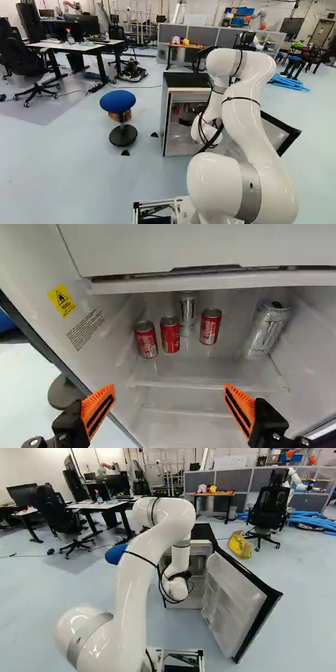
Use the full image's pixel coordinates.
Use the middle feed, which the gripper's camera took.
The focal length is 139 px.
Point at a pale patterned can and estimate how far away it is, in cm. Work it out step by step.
Location: (267, 330)
Opposite edges: (254, 358), (278, 300)
Size in pixels = √((278 - 254)² + (358 - 300)²) = 63 px
True size ≈ 14.7 cm
Distance from the camera = focal length × true size / size in pixels = 139 × 14.7 / 63 = 32.4 cm
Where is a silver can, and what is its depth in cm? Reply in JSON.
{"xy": [188, 316], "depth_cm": 43.6}
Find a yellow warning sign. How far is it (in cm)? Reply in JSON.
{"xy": [62, 300], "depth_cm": 17.7}
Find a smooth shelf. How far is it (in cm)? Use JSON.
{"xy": [208, 368], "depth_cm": 59.2}
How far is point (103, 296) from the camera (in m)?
0.257
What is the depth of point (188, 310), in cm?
42.0
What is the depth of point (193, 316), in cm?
44.3
